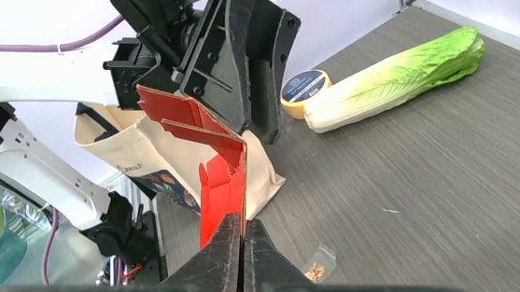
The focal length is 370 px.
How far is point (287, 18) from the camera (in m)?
0.31
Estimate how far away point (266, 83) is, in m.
0.29
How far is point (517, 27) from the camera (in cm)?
60.6
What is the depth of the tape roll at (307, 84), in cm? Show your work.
Actual size ≈ 11.0 cm
Edges: (286, 111), (319, 71)
Apparent size = √((319 − 286)² + (111 − 71)²) = 52 px
Distance = focal length × actual size ÷ apparent size = 370 × 11.0 ÷ 52 = 78.3 cm
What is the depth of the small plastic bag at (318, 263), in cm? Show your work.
Actual size ≈ 3.5 cm
Edges: (311, 257), (330, 273)
Apparent size = √((330 − 311)² + (273 − 257)²) = 25 px
Distance = focal length × actual size ÷ apparent size = 370 × 3.5 ÷ 25 = 51.8 cm
